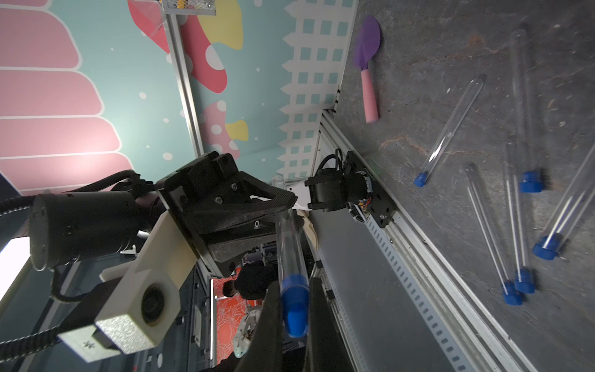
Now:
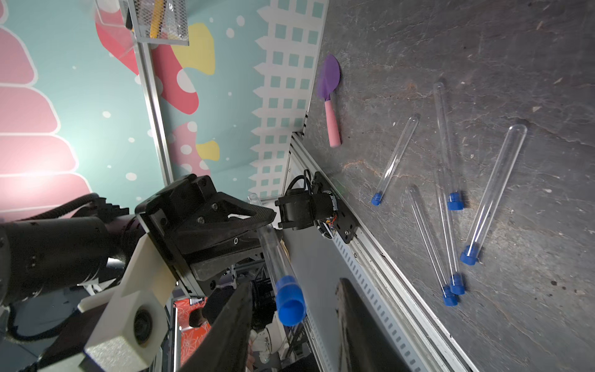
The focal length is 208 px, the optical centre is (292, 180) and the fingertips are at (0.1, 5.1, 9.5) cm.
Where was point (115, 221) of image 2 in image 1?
[147, 196]
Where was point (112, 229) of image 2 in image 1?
[143, 204]
